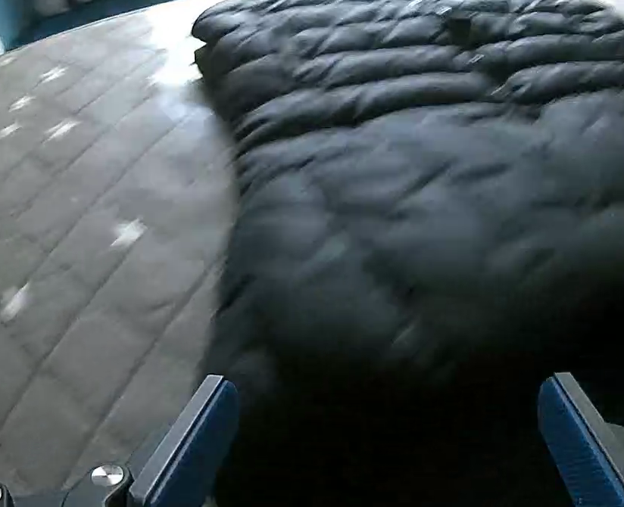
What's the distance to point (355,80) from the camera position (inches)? 14 in.
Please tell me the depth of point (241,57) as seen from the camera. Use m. 0.37 m.
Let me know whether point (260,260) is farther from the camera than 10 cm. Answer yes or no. Yes.
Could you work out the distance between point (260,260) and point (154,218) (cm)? 13 cm.
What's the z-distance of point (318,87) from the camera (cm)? 35 cm.
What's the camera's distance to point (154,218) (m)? 0.32 m.
